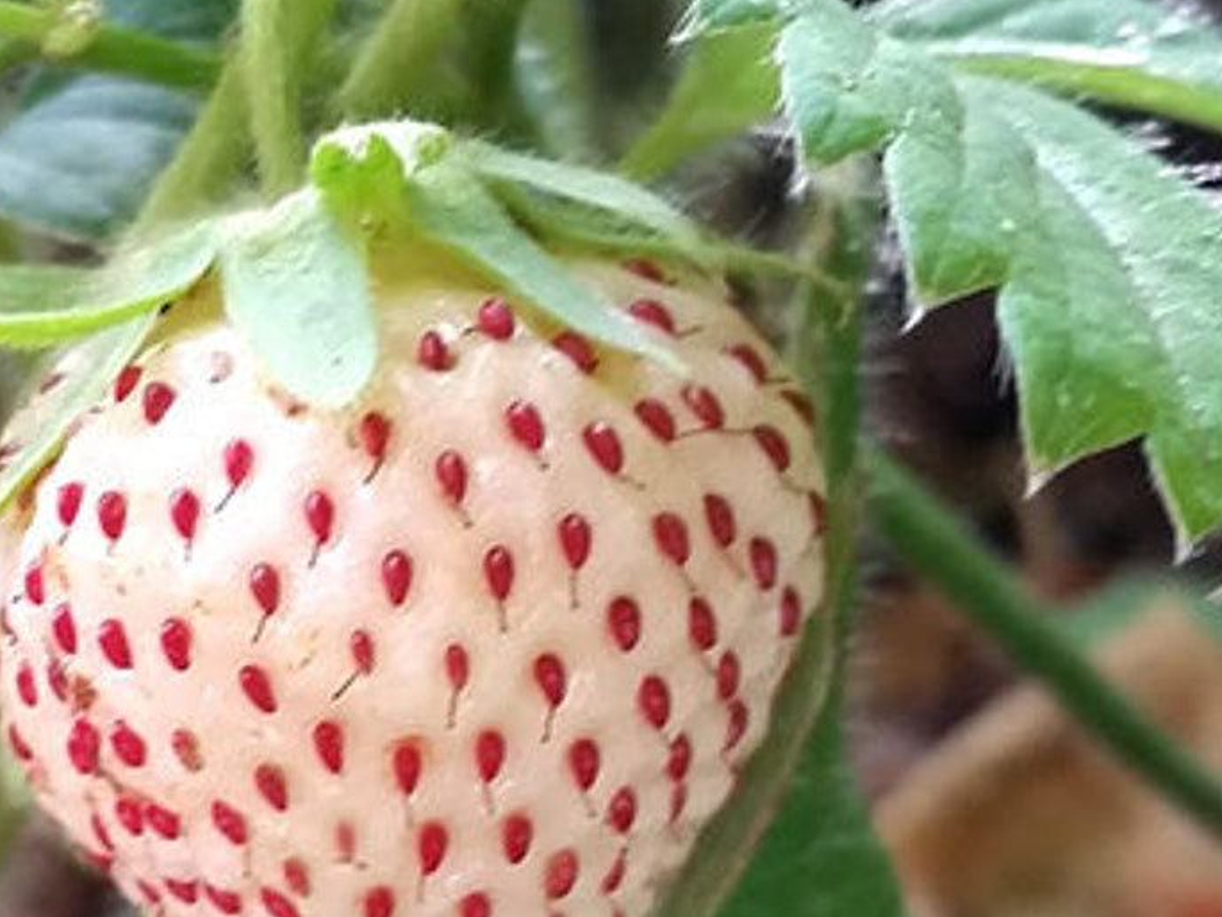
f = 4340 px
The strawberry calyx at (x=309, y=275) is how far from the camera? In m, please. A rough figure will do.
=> 0.16 meters
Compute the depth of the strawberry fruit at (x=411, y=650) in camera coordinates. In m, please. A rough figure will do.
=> 0.16 meters
